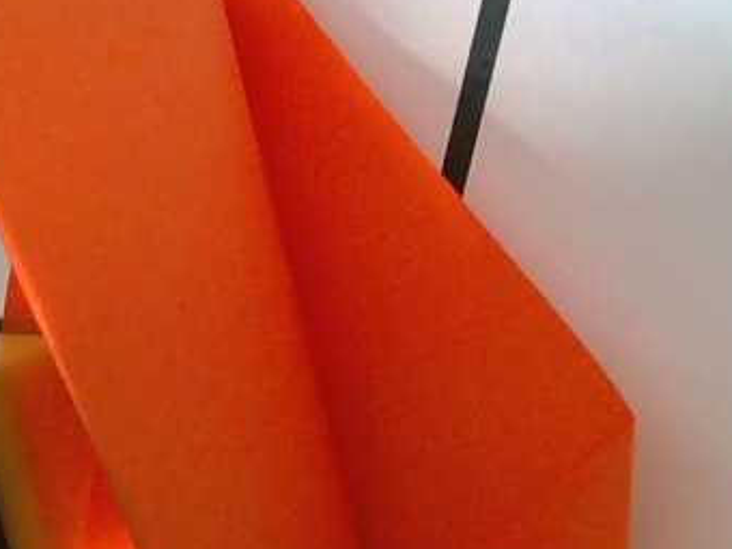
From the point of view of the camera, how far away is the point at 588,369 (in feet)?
0.347

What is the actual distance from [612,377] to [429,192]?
0.110ft

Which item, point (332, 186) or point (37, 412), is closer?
point (37, 412)

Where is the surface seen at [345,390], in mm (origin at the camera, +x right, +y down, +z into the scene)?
(-3, 16, 120)

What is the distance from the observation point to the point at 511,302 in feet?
0.359

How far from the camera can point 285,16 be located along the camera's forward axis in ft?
0.430

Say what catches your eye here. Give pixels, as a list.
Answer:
- folded paper (237, 354)

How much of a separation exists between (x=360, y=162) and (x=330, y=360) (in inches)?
1.11

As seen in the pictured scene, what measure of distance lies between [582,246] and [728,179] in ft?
0.058

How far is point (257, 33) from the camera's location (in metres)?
0.133

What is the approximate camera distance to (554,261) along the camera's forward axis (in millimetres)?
110

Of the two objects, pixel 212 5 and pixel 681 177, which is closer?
pixel 681 177

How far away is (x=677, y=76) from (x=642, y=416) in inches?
1.57

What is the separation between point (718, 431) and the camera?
0.326ft

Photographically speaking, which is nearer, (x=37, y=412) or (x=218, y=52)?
(x=37, y=412)

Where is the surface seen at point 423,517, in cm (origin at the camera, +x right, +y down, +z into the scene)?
(0.8, 3.3, 11.3)

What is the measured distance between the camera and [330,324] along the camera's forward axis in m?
0.121

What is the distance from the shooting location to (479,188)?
0.380 ft
